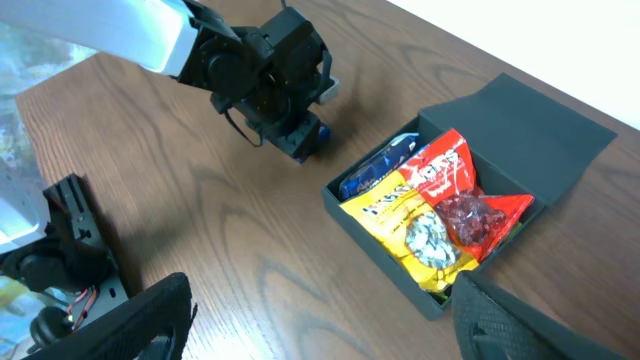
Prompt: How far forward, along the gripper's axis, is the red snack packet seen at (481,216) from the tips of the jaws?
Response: 26.8 cm.

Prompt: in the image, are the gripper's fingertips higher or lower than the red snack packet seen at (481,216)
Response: Lower.

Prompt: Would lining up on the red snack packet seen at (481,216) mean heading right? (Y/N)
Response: Y.

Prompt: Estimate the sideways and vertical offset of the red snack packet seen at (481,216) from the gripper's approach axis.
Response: Right 19.9 cm, then down 13.4 cm.

